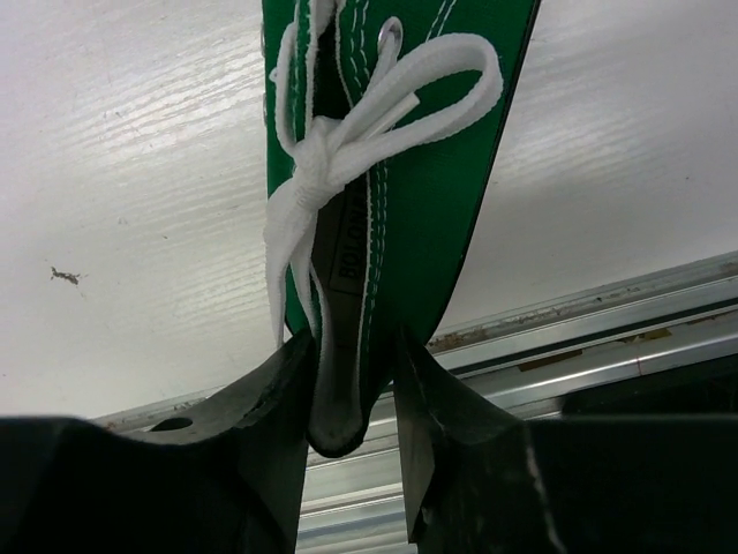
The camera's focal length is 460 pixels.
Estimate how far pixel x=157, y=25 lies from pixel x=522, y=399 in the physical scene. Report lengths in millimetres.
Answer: 206 millimetres.
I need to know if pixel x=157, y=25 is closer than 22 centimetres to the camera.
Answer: Yes.
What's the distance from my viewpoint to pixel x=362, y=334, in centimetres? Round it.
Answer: 14 centimetres.
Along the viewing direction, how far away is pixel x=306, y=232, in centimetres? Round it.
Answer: 13 centimetres.
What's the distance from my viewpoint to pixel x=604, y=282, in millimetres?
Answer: 178 millimetres.
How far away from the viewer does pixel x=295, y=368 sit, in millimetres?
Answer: 110 millimetres.
